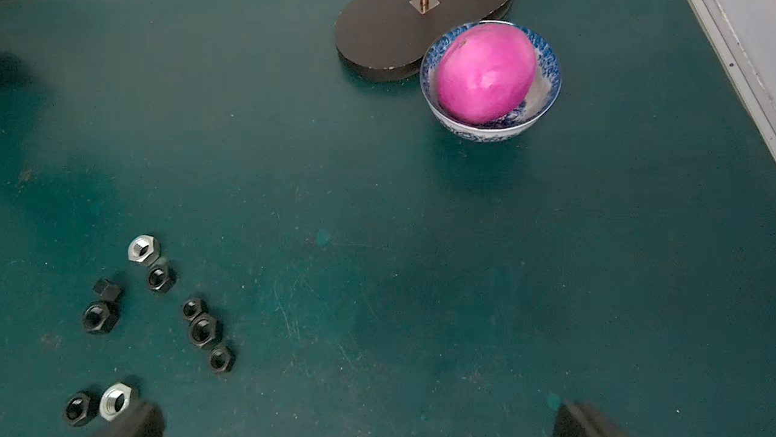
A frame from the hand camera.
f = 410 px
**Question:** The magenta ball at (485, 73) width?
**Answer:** ~3.1 in

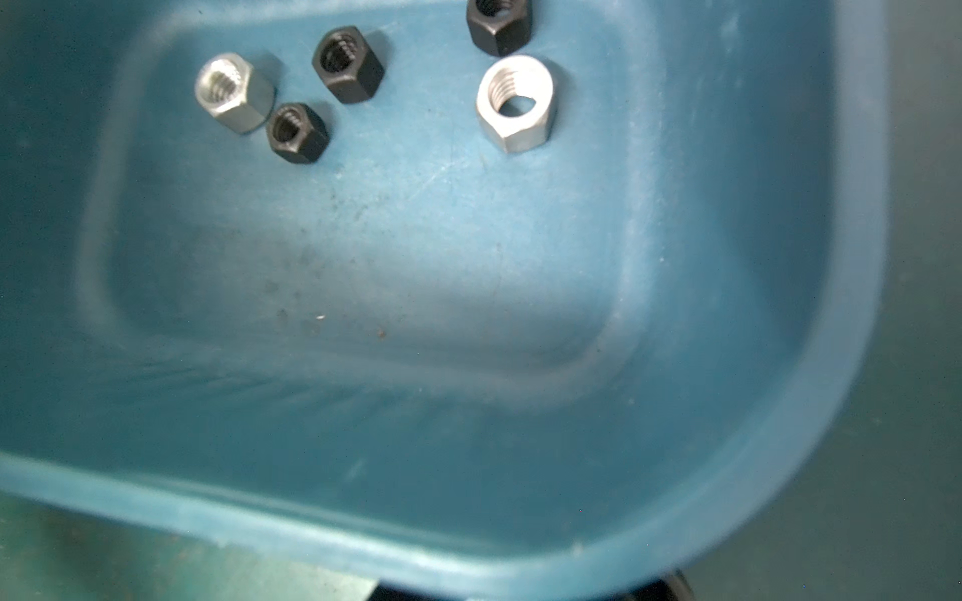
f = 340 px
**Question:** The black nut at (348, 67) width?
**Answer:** ~0.8 in

